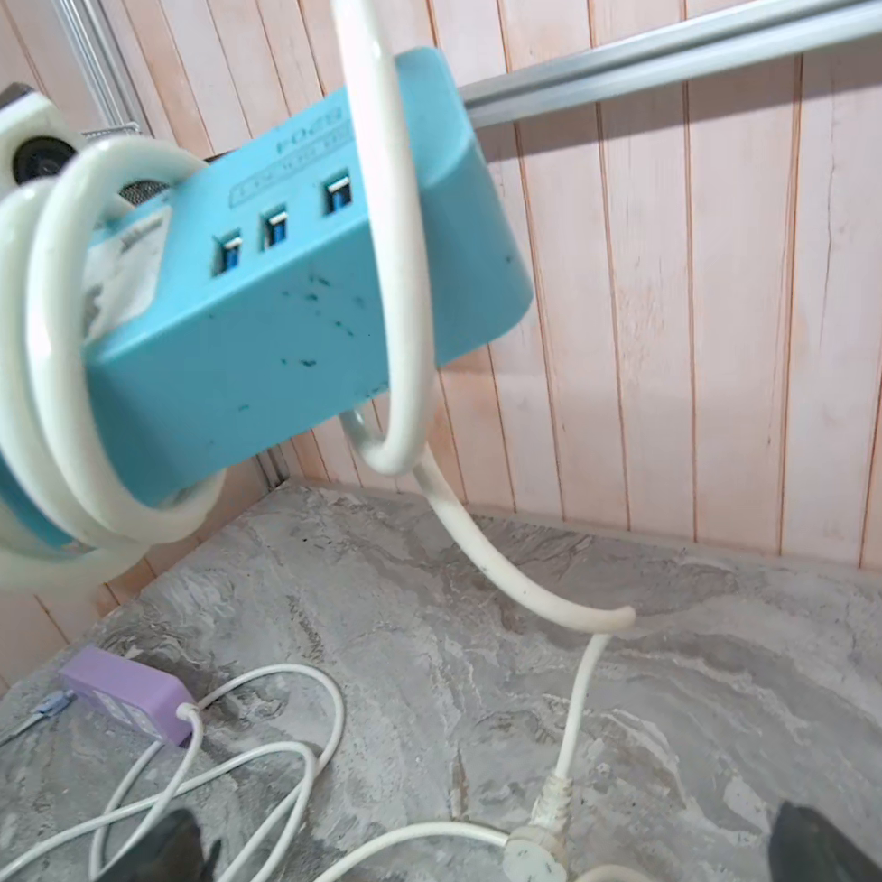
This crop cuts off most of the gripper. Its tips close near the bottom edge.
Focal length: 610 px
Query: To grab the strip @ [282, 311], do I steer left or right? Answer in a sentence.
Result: I'd say left.
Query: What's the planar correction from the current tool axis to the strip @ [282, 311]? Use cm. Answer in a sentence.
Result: Move the gripper 3.6 centimeters left and 6.9 centimeters up.
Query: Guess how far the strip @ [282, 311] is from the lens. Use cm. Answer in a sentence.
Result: The strip @ [282, 311] sits about 9.9 centimeters away.
